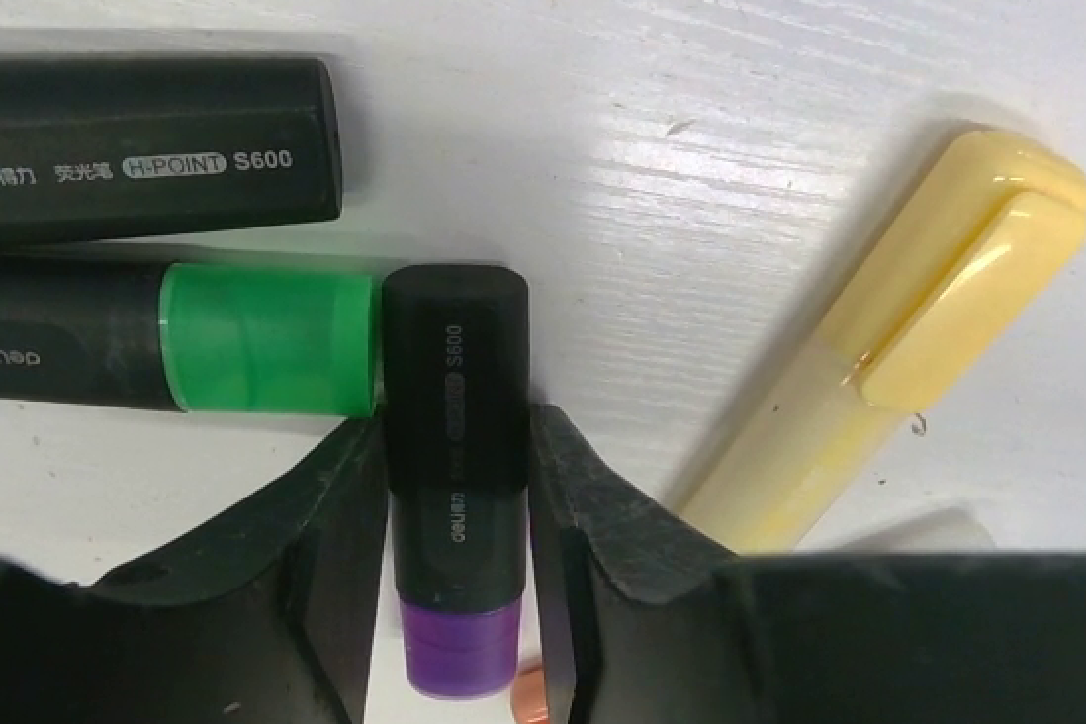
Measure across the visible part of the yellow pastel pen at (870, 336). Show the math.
Real span ≈ 2.2 cm
Endpoints: (832, 307), (942, 390)
Span in pixels = √((942 - 832)² + (390 - 307)²) = 138 px
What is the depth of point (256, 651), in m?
0.064
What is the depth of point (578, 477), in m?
0.103
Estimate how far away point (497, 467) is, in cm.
13.4
